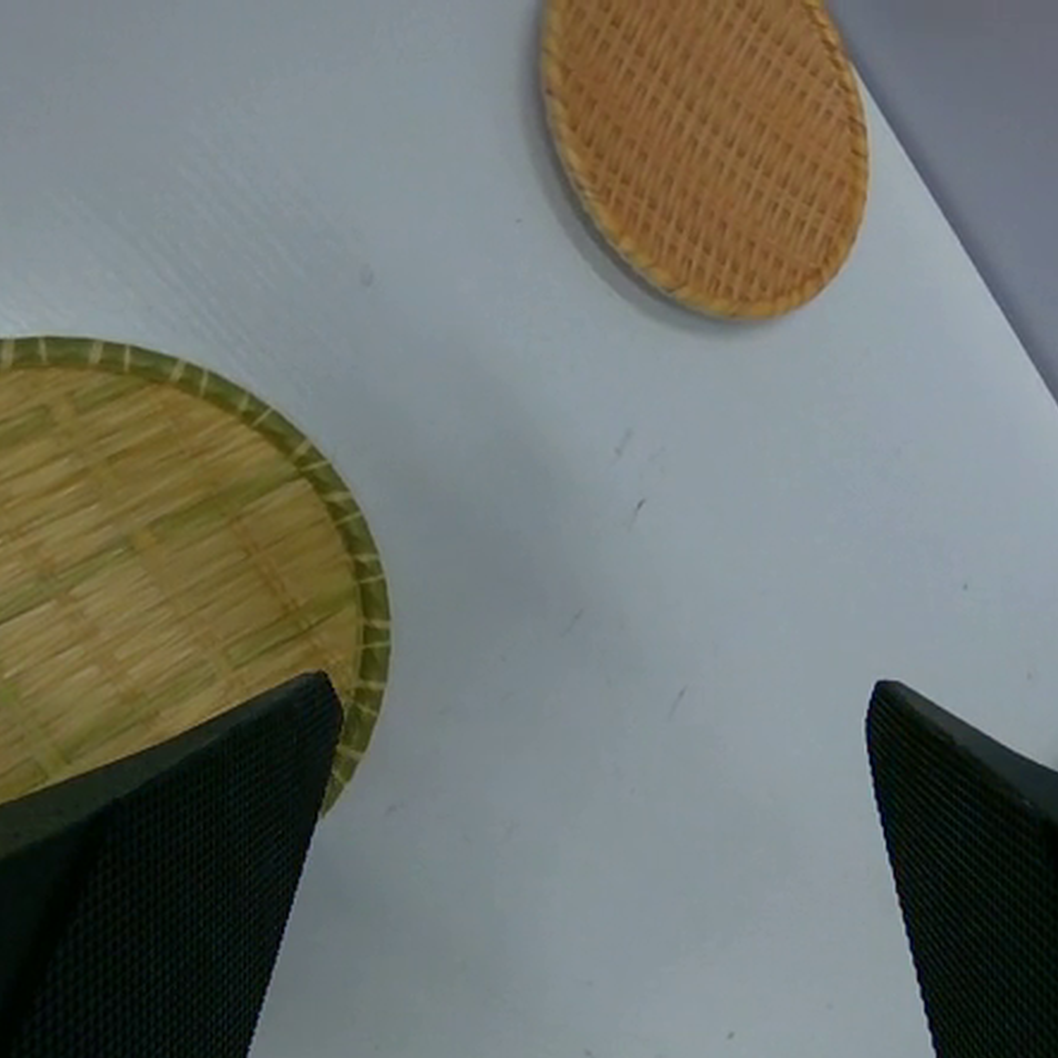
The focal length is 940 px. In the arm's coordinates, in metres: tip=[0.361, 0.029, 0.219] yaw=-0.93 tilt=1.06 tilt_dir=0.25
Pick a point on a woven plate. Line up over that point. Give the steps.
Woven plate: at (710, 120)
Going straight down, the gripper lands at: (289, 658)
Offset right in the picture ≈ 0.171 m
Offset up in the picture ≈ 0.236 m
Picture right, in the arm's axes = (cos(yaw), sin(yaw)) = (cos(-0.93), sin(-0.93)) = (0.598, -0.802)
Picture up, in the arm's axes = (-sin(yaw), cos(yaw)) = (0.802, 0.598)
Move = offset right × picture right + offset up × picture up = 0.171 × (0.598, -0.802) + 0.236 × (0.802, 0.598) = (0.292, 0.004) m
Target = tip + move = (0.361, 0.029) + (0.292, 0.004) = (0.653, 0.033) m
Length of the move = √(0.292² + 0.004²) = 0.292 m
Lined up to begin with (within 0.02 m)? 0.292 ≥ 0.02, so no
